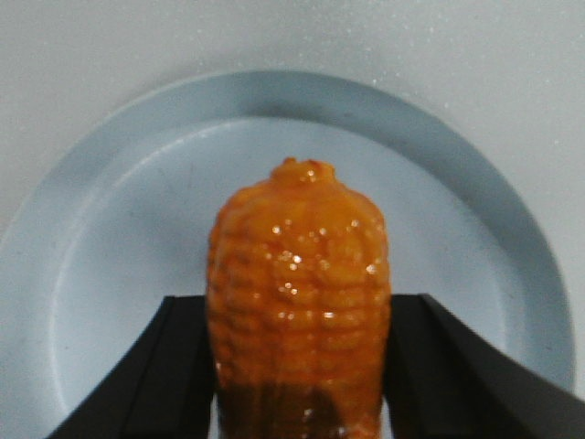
Could you estimate how far point [386, 92] is from the camera?
5.9 inches
Could you estimate how far point [544, 58] is from the camera?
5.9 inches
Could you estimate how far point [294, 118] is from the camera?
6.1 inches
Could you estimate how far point [38, 127] is from the camera?
6.2 inches
Could you estimate how far point [418, 39] is from the camera?
6.0 inches
Could you estimate how far point [371, 24] is from the camera?
6.0 inches
What is the distance between the camera and point [103, 407]?
3.1 inches
